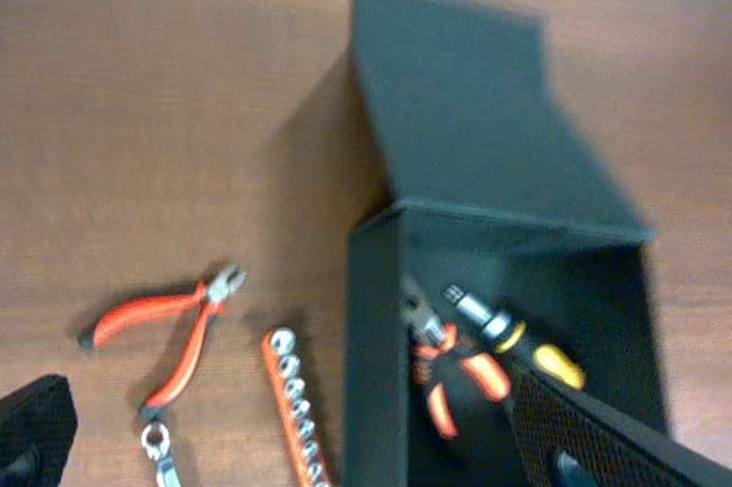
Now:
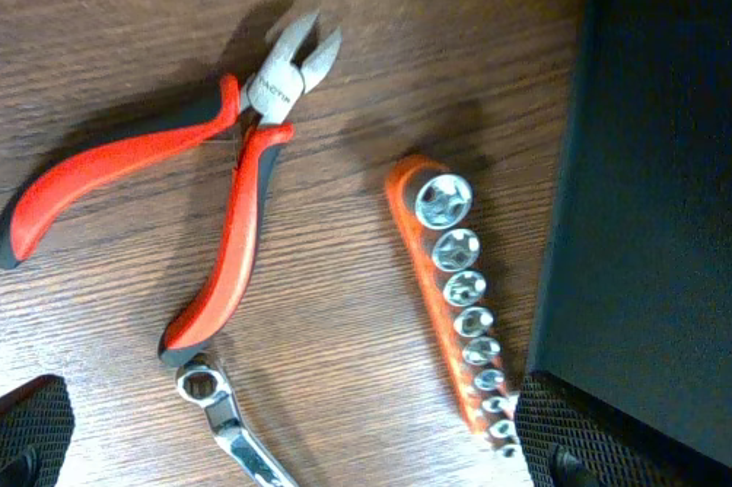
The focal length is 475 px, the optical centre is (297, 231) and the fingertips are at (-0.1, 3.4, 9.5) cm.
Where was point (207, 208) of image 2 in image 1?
[178, 340]
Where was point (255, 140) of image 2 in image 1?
[206, 309]
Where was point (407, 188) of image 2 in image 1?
[268, 337]
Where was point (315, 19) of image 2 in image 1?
[236, 267]
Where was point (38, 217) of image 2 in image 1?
[108, 327]
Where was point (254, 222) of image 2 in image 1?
[199, 346]
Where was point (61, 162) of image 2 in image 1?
[126, 305]
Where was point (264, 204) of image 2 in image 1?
[205, 340]
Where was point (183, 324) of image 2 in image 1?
[155, 394]
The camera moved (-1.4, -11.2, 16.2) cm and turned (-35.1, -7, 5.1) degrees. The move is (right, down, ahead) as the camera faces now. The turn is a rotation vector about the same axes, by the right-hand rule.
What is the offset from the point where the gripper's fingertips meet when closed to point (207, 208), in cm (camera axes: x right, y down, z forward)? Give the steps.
In image 1: (178, 340)
Lens distortion: small
With the camera's turn undone = (178, 340) rotated by (35.1, 7, -5.1) degrees = (233, 47)
Disparity in y = 47 - 208 = -161 px
Pixels from centre = 47 - 231 = -184 px
Depth = (focal length * move down - pixels from centre * move ahead) / disparity = (475 * (-11.2) - (-184) * 16.2) / (-161) = (-5320 - (-2980.8)) / (-161) = -2339.2 / (-161) = 14.5 cm
Right of the camera = (x - centre x) * depth / focal length = (207 - 297) * 14.5 / 475 = -2.7 cm
Down from the camera = (y - centre y) * depth / focal length = (208 - 231) * 14.5 / 475 = -0.7 cm
Offset = (right, down, depth) - fingertips = (-2.7, -0.7, 14.5) - (-0.1, 3.4, 9.5) = (-2.6, -4.1, 5.0) cm
Between the fingers? no
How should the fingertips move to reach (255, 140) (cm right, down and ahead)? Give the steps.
In image 1: (206, 309)
Lens distortion: small
With the camera's turn undone = (206, 309) rotated by (35.1, 7, -5.1) degrees = (255, 9)
Disparity in y = 9 - 140 = -131 px
Pixels from centre = 9 - 231 = -222 px
Depth = (focal length * move down - pixels from centre * move ahead) / disparity = (475 * (-11.2) - (-222) * 16.2) / (-131) = (-5320 - (-3596.4)) / (-131) = -1723.6 / (-131) = 13.2 cm
Right of the camera = (x - centre x) * depth / focal length = (255 - 297) * 13.2 / 475 = -1.2 cm
Down from the camera = (y - centre y) * depth / focal length = (140 - 231) * 13.2 / 475 = -2.5 cm
Offset = (right, down, depth) - fingertips = (-1.2, -2.5, 13.2) - (-0.1, 3.4, 9.5) = (-1.1, -5.9, 3.7) cm
Between the fingers? no
